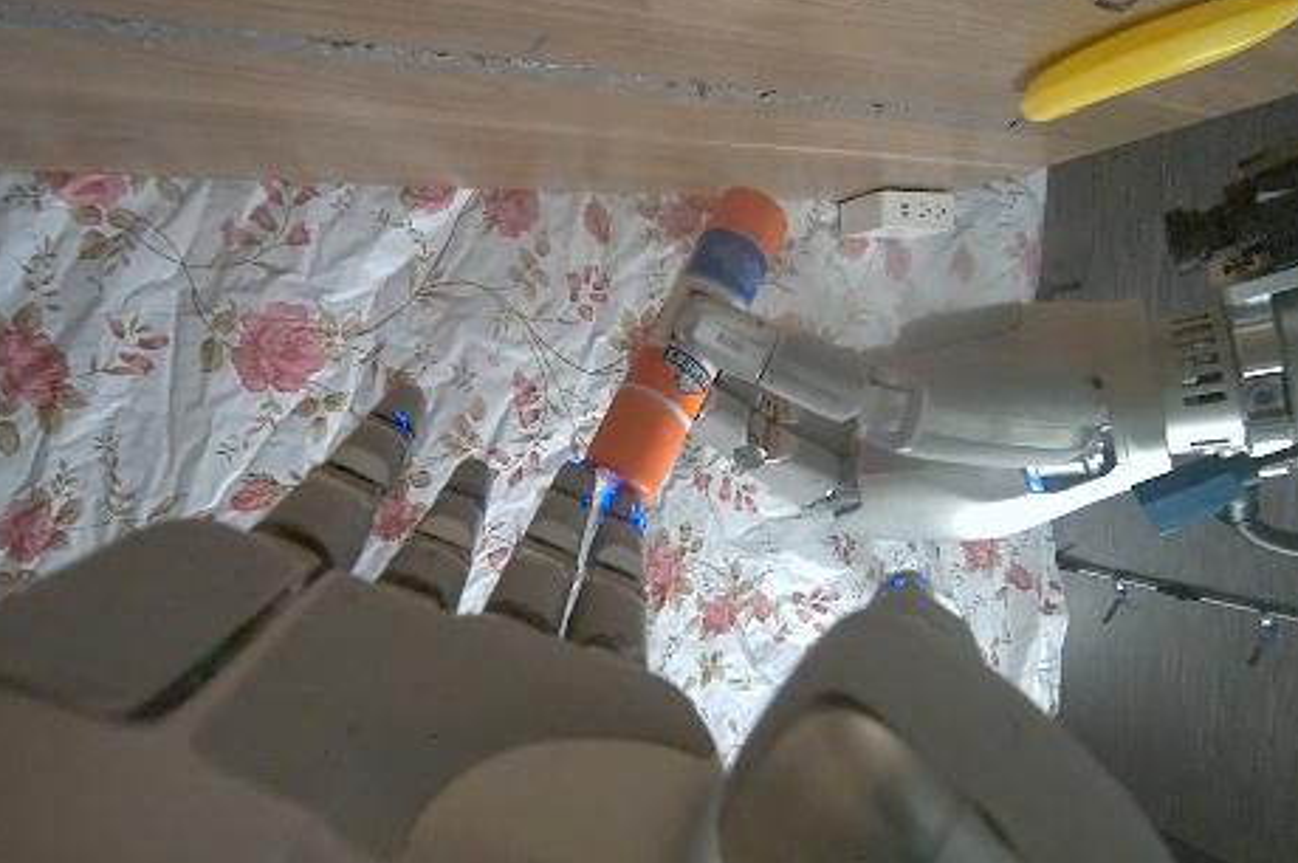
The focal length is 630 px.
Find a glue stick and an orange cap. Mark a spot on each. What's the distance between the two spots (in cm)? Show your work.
Glue stick: at (658, 404), depth ≈ 20.0 cm
Orange cap: at (751, 215), depth ≈ 21.9 cm
Difference in the image plane ≈ 7.1 cm
Depth difference = 21.9 − 20.0 = 1.9 cm
Total distance = √(difference in the image plane² + depth difference²) = √(7.1² + 1.9²) = 7.3 cm
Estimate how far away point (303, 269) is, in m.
0.597
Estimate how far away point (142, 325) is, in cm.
55.4
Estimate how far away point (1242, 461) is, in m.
0.192
